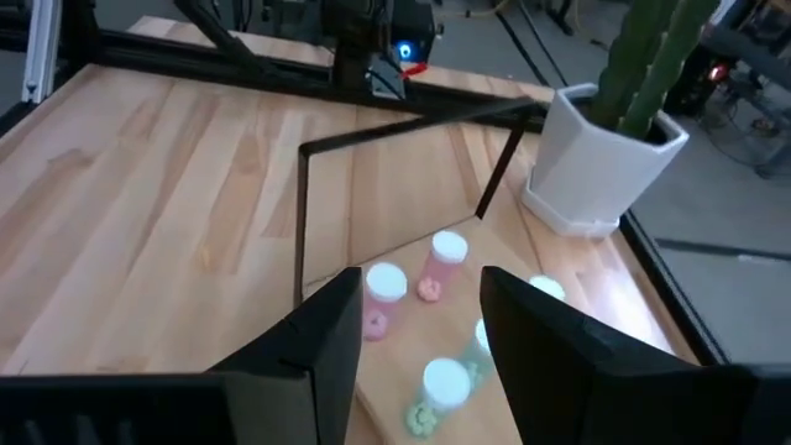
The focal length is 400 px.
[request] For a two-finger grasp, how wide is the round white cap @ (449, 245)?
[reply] 25 mm.
